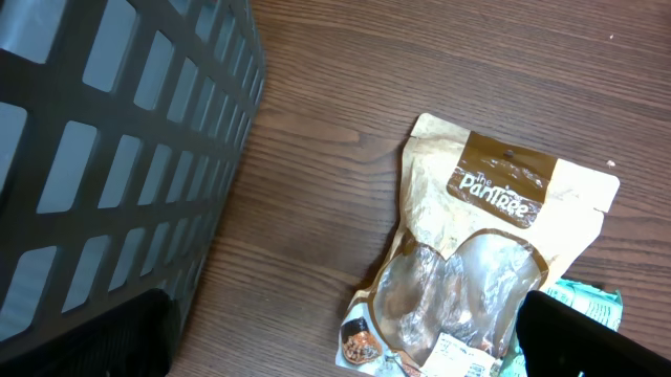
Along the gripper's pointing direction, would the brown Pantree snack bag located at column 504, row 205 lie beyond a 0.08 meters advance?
Yes

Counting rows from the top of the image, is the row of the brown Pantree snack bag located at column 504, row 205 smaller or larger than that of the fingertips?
Smaller

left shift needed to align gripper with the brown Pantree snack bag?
No

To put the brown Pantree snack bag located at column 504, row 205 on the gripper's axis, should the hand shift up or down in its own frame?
Down

